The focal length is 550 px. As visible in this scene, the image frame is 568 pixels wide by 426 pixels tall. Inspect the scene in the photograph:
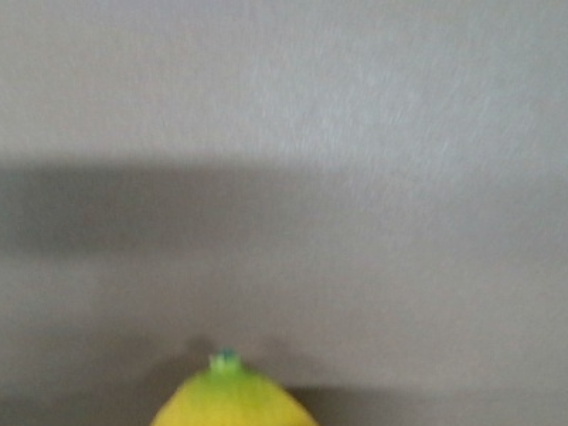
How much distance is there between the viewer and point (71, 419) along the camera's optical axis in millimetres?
174

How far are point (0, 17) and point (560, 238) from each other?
0.604ft

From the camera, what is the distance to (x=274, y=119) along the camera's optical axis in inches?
6.62

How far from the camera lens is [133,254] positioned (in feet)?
0.556

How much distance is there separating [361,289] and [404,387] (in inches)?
1.45

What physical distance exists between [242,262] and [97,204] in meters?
0.049

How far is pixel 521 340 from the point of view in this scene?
0.597 feet

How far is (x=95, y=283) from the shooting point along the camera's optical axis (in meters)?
0.170

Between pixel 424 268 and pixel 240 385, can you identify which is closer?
pixel 240 385

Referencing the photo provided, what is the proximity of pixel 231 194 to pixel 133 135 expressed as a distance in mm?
35

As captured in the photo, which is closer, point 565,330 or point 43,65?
point 43,65

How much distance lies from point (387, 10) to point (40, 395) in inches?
6.41

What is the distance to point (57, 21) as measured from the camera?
161 mm

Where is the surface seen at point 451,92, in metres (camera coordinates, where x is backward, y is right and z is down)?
(-0.171, 0.050, -0.036)

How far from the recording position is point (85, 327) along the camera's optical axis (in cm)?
17.1

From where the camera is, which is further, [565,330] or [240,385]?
[565,330]

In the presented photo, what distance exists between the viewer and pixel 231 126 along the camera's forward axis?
0.168 m

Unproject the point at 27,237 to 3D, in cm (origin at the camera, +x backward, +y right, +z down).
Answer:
(-16.6, -8.0, 0.7)

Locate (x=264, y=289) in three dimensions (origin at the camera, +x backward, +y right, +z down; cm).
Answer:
(-17.4, -0.6, 2.5)

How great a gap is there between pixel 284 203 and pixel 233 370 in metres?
0.054

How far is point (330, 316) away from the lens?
17.6cm
